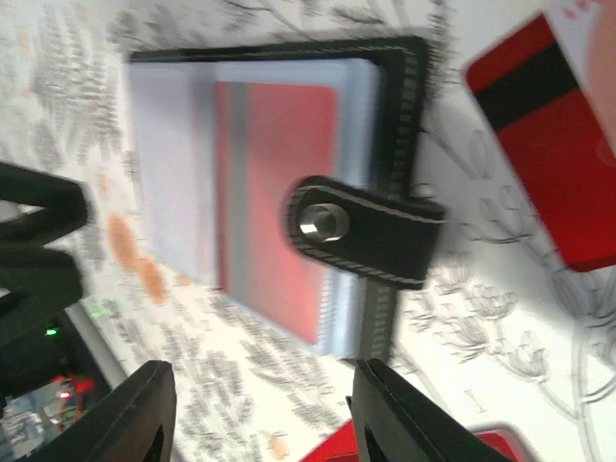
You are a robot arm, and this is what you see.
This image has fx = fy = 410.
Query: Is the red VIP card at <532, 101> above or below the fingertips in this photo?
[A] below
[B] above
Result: [B] above
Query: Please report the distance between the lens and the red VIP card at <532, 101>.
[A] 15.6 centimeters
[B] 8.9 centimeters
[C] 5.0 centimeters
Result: [B] 8.9 centimeters
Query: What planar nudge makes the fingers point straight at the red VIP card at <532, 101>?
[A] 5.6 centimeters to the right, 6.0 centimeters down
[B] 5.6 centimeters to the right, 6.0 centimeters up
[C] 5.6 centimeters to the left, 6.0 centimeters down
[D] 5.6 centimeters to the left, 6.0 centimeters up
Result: [B] 5.6 centimeters to the right, 6.0 centimeters up
